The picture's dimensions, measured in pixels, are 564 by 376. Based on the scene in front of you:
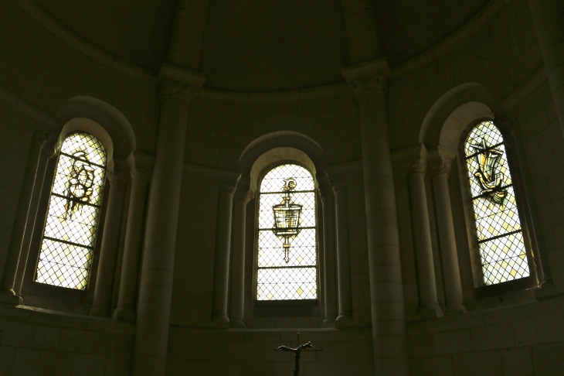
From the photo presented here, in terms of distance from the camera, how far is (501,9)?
975 centimetres

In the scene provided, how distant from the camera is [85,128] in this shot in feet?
37.4

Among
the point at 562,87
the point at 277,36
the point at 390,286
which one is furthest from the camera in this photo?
the point at 277,36

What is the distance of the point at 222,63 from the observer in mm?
12781

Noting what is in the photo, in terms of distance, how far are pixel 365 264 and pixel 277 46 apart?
569 centimetres

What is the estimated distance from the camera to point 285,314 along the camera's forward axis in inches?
438

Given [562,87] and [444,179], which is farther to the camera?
[444,179]

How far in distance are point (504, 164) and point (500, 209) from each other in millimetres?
830

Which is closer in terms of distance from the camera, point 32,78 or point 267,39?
point 32,78

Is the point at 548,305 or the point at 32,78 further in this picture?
the point at 32,78

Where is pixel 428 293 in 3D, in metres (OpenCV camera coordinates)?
(2.61, 1.88, 9.62)

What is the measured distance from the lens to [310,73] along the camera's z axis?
1257 centimetres

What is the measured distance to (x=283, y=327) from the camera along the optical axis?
10.8 meters

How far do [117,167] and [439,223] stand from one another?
663cm

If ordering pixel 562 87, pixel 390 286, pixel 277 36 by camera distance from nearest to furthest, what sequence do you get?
pixel 562 87
pixel 390 286
pixel 277 36

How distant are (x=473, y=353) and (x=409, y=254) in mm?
2118

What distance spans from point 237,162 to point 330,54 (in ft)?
11.1

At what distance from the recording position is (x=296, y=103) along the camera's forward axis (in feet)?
40.6

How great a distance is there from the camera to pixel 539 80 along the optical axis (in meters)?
8.65

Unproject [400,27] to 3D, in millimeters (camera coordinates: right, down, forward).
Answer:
(2610, -3528, 11875)

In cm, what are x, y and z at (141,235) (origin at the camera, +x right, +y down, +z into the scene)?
(-276, 94, 1062)

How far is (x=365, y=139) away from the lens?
10938mm

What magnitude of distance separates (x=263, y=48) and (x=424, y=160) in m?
4.80
